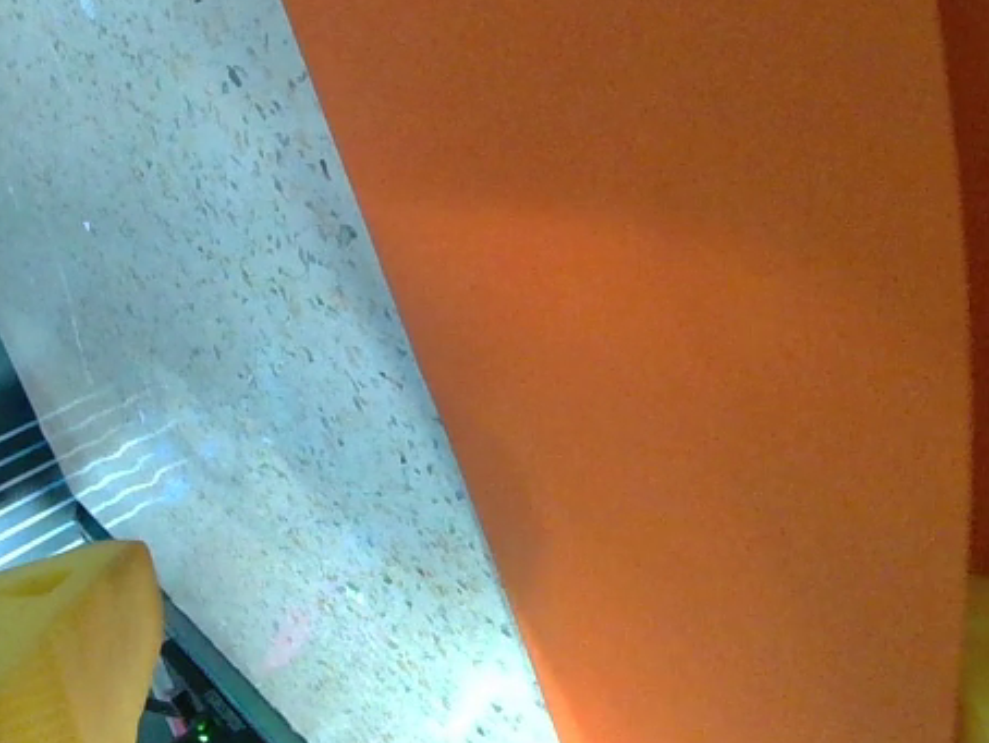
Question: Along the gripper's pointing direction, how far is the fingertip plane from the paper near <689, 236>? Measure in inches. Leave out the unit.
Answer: 0.7

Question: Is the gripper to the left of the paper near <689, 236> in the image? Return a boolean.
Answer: true

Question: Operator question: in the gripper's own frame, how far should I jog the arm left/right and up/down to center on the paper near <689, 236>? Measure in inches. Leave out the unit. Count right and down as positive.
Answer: 1.0, -1.3

